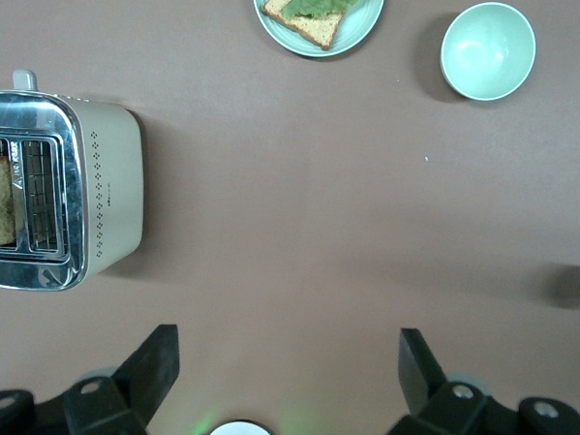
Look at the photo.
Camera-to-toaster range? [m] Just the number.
0.454
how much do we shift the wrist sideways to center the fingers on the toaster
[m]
0.284 to the left
